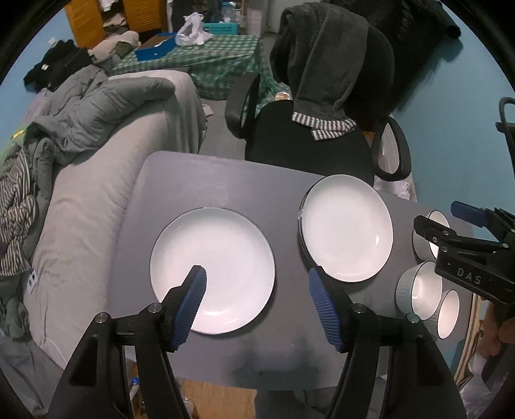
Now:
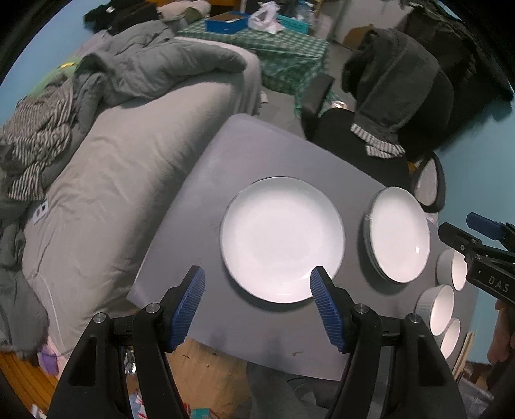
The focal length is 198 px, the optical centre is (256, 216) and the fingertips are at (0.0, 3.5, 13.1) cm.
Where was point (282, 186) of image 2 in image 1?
[197, 219]
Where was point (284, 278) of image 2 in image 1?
[225, 308]
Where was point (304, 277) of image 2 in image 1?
[245, 301]
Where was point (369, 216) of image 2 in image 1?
[301, 218]
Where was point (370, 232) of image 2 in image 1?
[304, 235]
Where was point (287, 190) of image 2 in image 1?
[204, 220]
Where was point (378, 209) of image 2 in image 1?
[314, 206]
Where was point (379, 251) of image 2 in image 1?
[324, 252]
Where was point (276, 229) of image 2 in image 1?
[205, 261]
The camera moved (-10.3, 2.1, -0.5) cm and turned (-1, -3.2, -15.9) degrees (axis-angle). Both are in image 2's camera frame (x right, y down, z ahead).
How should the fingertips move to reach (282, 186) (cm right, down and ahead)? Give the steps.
In image 1: (197, 219)
Lens distortion: small
Without the rotation = (197, 219) rotated by (1, 3.2, 15.9) degrees = (211, 201)
Parallax in x = 211 - 282 = -71 px
Pixels from centre = 211 - 256 = -45 px
Depth = (focal length * move right - pixels from centre * move ahead) / parallax = (198 * (-10.3) - (-45) * (-0.5)) / (-71) = (-2039.4 - 22.5) / (-71) = -2061.9 / (-71) = 29.0 cm
Right of the camera = (x - centre x) * depth / focal length = (282 - 256) * 29.0 / 198 = 3.8 cm
Down from the camera = (y - centre y) * depth / focal length = (186 - 216) * 29.0 / 198 = -4.4 cm
From the fingertips = (right, down, depth) - fingertips = (3.8, -4.4, 29.0) - (0.0, 3.5, 13.1) = (3.8, -7.9, 15.9) cm
Would the fingertips close on that exact spot? no
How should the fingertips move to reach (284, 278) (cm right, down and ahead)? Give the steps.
In image 1: (225, 308)
Lens distortion: too large to triangulate
Estimated depth ~ 26.7 cm
Right of the camera ~ 3.8 cm
Down from the camera ~ 8.7 cm
From the fingertips = (right, down, depth) - fingertips = (3.8, 8.7, 26.7) - (0.0, 3.5, 13.1) = (3.8, 5.2, 13.6) cm
Would the fingertips close on that exact spot? no
